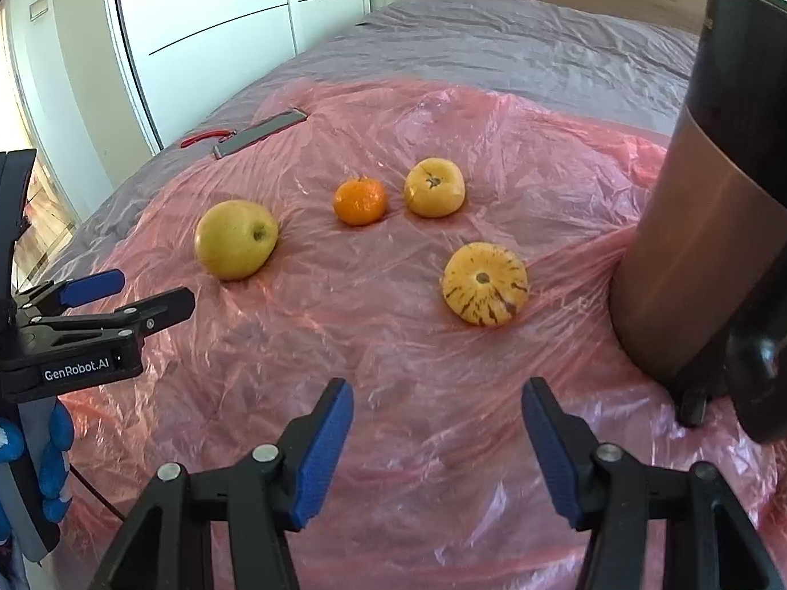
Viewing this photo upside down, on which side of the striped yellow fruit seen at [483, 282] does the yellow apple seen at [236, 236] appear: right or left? Right
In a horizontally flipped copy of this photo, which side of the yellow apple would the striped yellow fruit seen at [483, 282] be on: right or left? Left
